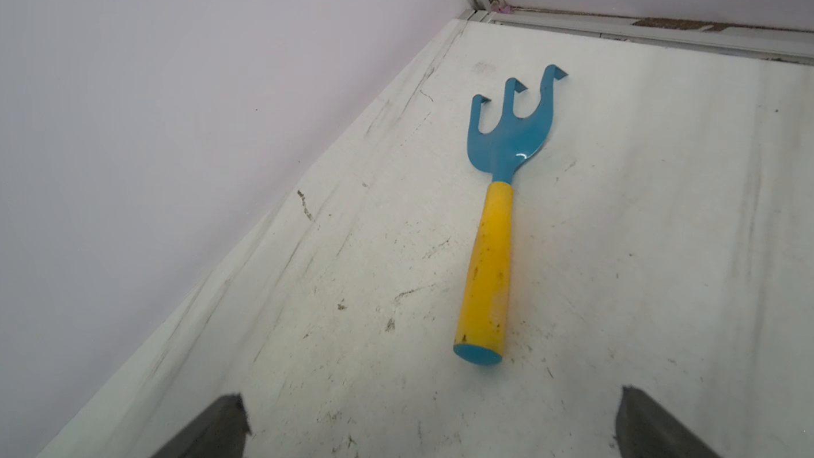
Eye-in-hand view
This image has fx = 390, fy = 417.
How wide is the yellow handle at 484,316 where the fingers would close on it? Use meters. I'd say 0.022m.
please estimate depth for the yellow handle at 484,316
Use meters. Somewhere near 0.198m.
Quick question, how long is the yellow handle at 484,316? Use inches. Estimated 4.0in.
